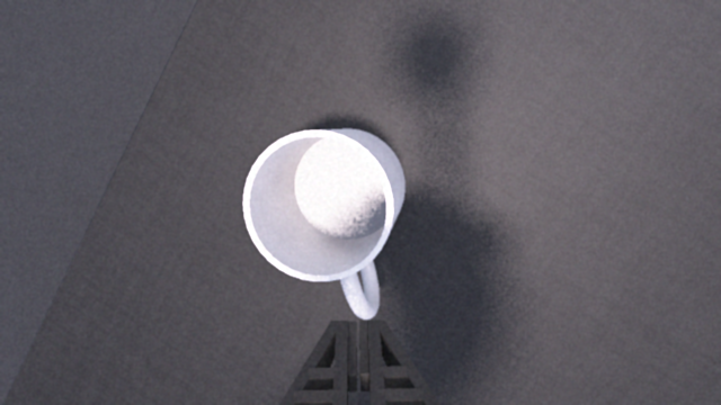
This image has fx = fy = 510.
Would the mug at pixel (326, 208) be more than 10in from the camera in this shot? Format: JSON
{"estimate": true}

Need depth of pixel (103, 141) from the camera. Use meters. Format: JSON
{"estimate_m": 1.060}

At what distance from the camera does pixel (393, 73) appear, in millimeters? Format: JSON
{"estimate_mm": 335}

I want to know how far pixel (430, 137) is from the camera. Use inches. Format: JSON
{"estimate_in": 13.3}

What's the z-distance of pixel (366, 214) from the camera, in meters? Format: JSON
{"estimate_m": 0.348}

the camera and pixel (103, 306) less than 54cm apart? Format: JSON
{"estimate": true}

